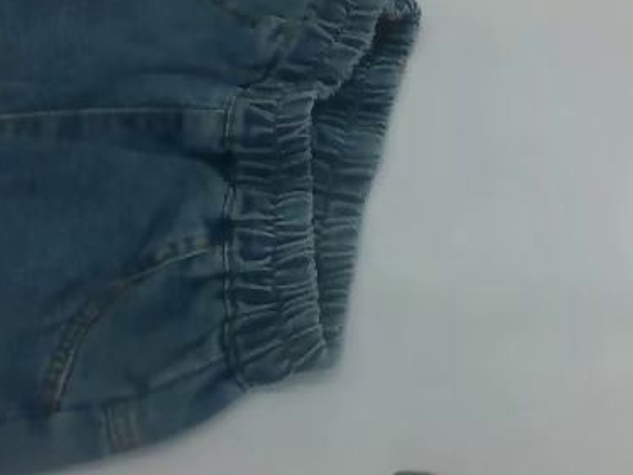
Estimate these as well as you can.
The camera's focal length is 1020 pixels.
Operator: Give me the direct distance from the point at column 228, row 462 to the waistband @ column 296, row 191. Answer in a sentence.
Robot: The distance is about 14.1 cm.
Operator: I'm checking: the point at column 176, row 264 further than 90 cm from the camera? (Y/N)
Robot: N.
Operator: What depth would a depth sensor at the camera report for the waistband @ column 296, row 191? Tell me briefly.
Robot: 51.9 cm from the camera.
